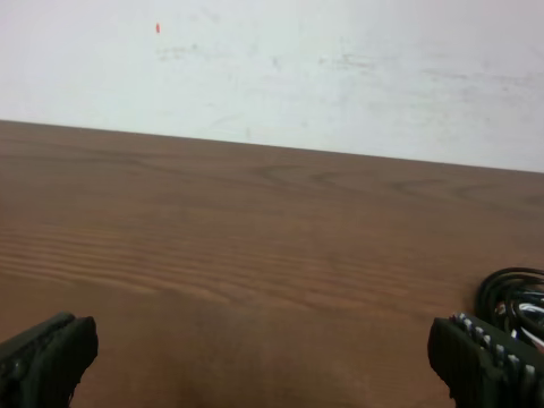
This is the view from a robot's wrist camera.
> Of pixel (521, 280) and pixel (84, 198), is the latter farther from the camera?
Yes.
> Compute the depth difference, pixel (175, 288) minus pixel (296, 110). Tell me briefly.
Roughly -10.3 in.
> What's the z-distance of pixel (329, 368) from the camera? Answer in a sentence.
Pixel (329, 368) sits about 10.7 in away.
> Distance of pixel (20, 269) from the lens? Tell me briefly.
About 12.9 in from the camera.
